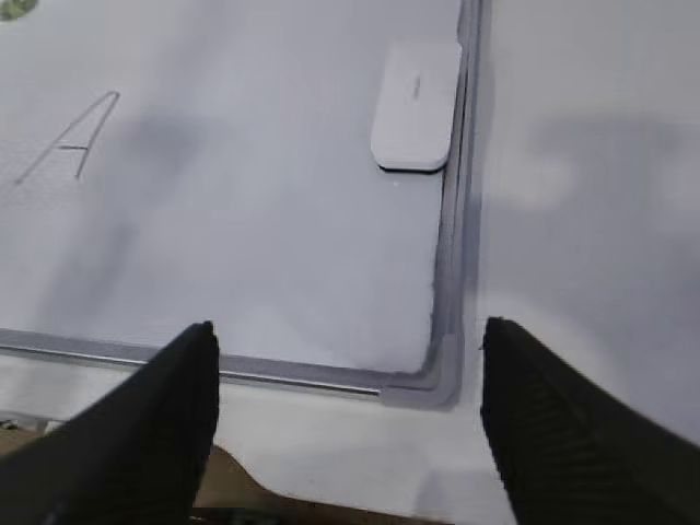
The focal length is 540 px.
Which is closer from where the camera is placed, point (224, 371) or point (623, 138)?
point (224, 371)

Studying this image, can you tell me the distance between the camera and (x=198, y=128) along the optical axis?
49.6cm

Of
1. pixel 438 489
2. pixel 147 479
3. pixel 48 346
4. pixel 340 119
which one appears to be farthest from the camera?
pixel 340 119

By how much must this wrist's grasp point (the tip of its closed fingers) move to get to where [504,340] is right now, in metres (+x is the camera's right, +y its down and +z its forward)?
(0.031, -0.006, -0.016)

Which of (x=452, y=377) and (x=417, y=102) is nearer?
(x=452, y=377)

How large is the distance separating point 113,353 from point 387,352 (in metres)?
0.200

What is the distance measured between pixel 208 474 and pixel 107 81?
40.2cm

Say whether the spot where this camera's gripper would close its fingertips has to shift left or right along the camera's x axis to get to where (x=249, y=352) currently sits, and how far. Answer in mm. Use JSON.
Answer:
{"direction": "left", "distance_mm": 71}

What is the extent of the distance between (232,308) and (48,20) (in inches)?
17.99

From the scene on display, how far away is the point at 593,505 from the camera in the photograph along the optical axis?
72 mm

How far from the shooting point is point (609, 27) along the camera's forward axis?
1.593ft

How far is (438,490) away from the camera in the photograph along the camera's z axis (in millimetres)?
327

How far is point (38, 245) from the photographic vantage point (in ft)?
1.501

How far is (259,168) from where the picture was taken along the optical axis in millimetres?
461

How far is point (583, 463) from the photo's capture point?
0.248 feet

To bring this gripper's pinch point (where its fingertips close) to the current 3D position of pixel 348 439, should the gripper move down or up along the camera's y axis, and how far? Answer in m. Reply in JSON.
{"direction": "down", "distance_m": 0.102}

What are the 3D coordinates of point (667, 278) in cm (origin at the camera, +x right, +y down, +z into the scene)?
(21.4, 2.4, 36.7)

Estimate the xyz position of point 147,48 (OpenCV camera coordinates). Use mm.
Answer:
(-215, -203, 565)

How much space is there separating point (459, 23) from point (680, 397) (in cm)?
36.4

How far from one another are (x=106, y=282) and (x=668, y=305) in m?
0.410

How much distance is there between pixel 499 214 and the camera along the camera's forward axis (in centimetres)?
41.1

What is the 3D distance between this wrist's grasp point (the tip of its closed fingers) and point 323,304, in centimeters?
26.9

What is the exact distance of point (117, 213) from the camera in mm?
461

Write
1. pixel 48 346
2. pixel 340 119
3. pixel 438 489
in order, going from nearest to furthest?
pixel 438 489
pixel 48 346
pixel 340 119

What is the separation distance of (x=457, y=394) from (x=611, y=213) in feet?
0.582

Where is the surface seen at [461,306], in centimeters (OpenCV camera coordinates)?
(7.7, 4.6, 38.0)
